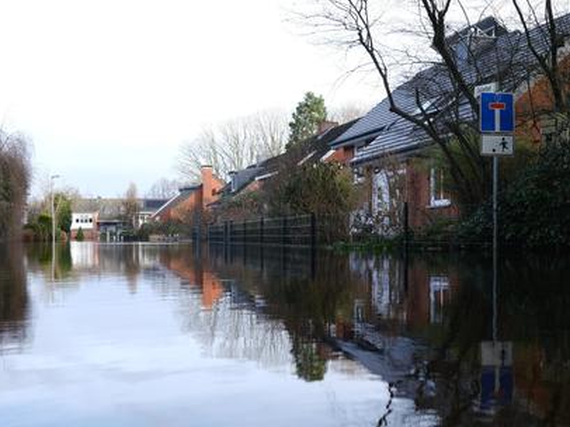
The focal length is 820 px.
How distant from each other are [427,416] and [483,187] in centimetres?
1556

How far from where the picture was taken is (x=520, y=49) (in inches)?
773

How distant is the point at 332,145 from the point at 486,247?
24.5 m

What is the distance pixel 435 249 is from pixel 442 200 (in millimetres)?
6700

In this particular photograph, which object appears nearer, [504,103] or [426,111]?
[504,103]

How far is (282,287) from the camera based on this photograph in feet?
35.6

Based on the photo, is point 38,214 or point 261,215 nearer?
point 261,215

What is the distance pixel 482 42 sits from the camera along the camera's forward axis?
20.1 metres

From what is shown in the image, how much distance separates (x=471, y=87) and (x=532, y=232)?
14.2 ft

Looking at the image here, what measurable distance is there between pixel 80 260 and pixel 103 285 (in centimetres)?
1234

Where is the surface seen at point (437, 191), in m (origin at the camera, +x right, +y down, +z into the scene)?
(4.12, -0.59, 22.20)

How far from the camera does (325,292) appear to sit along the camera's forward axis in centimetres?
976

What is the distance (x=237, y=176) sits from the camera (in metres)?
71.1

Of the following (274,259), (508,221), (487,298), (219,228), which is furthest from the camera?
(219,228)

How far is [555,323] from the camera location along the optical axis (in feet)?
21.1

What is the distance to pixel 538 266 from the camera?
1374cm

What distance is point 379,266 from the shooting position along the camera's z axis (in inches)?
606

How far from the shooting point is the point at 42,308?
8.65 m

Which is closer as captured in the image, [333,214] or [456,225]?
[456,225]

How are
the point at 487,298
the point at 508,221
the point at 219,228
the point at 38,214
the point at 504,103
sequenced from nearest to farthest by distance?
1. the point at 487,298
2. the point at 504,103
3. the point at 508,221
4. the point at 219,228
5. the point at 38,214

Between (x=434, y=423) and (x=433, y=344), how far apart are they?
7.02 ft

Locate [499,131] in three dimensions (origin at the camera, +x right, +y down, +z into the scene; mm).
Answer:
(3511, -1345, 13497)

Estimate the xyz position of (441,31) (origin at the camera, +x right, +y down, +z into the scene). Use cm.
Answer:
(335, -389, 1771)
